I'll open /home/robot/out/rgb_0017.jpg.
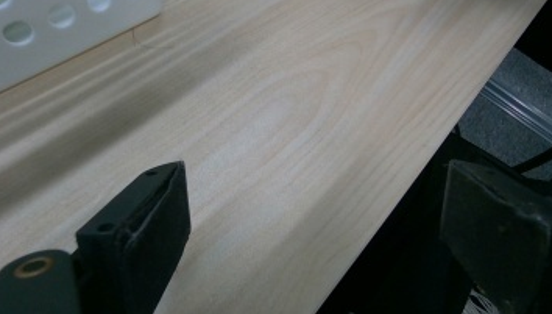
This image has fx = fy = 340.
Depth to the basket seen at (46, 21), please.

12.1 cm from the camera.

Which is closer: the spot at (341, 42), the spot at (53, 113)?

It's the spot at (53, 113).

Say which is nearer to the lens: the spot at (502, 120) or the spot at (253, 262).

The spot at (253, 262) is closer to the camera.

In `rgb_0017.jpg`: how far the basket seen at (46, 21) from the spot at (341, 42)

It's about 12.5 cm.

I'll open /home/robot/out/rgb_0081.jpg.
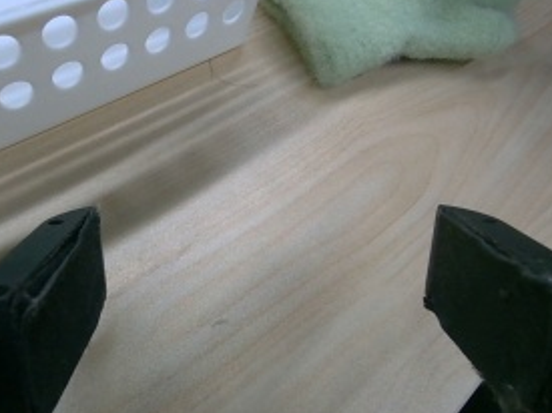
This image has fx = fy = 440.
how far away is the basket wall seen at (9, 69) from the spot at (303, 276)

Close to 9.6 cm.

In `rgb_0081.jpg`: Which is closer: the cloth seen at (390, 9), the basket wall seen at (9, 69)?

The basket wall sits closer.

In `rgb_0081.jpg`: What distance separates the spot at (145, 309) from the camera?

Close to 11.3 cm.

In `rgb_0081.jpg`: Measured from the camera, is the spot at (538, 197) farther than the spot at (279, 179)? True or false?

True

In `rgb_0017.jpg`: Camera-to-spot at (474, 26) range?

Looks like 19.7 cm.

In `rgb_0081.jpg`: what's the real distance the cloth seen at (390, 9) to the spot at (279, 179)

About 10.3 cm, straight-line.

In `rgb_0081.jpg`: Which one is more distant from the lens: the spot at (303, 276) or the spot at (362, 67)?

The spot at (362, 67) is deeper.

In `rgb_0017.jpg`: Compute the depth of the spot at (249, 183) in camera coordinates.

Around 12.9 cm.

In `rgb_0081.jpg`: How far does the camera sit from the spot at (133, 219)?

12.4 cm.

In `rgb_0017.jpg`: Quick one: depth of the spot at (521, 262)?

Somewhere near 6.5 cm.

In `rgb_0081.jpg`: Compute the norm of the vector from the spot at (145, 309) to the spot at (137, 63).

Close to 7.5 cm.

